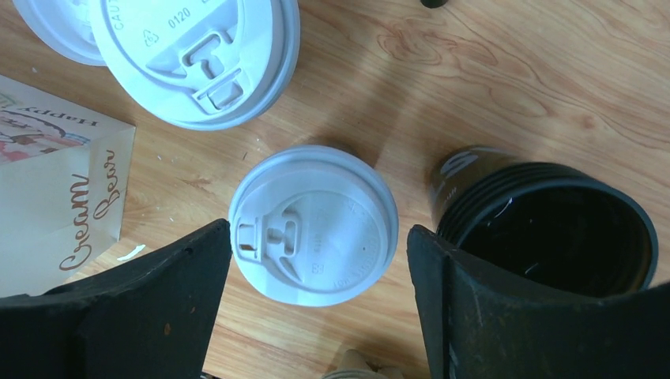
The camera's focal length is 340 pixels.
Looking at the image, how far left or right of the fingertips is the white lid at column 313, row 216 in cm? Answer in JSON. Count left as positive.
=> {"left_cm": 0.3}
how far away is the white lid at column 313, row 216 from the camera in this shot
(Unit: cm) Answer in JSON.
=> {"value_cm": 16.5}
